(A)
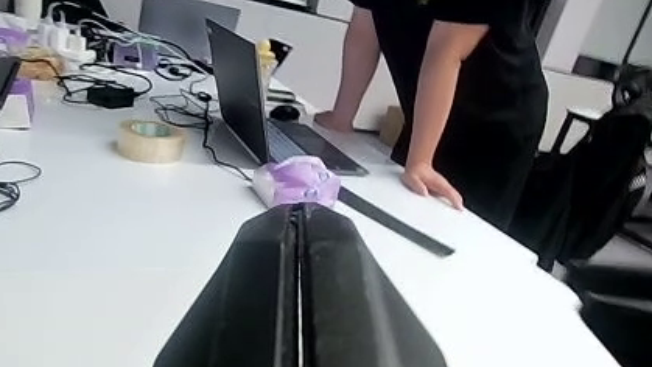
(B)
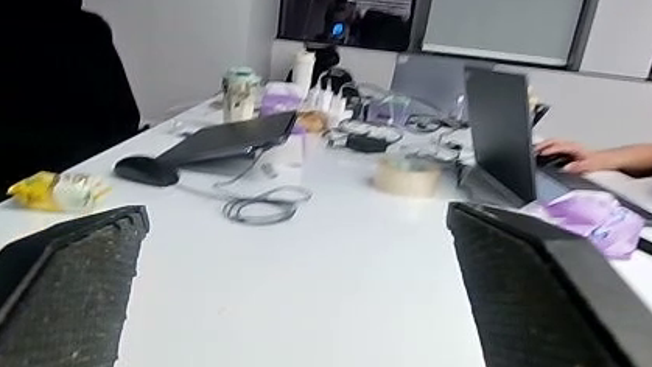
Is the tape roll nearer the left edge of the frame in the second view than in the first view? no
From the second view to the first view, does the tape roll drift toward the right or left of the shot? left
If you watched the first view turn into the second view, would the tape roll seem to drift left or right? right
